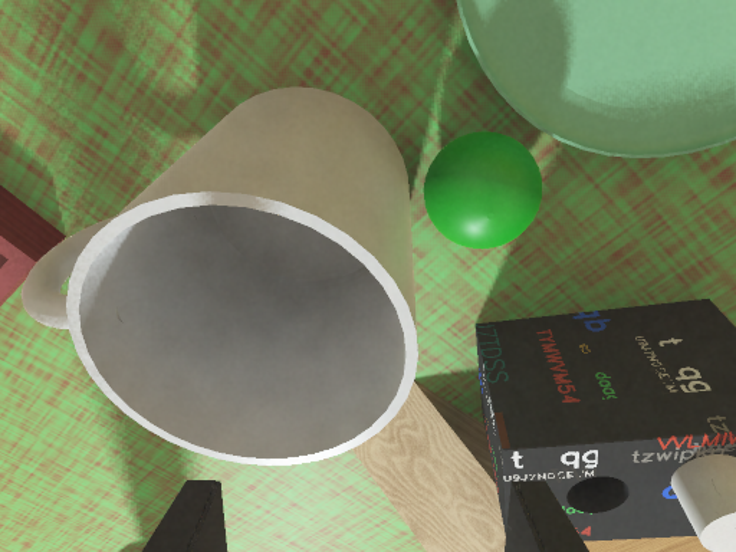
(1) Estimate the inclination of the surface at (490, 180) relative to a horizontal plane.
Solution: 33 deg
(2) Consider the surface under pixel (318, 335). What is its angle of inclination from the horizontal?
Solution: 90 deg
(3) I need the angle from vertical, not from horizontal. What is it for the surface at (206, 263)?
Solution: 0 deg
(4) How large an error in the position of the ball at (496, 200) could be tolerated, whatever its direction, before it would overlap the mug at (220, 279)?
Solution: 0.6 cm
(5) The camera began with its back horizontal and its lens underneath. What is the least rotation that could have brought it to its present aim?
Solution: 32 deg
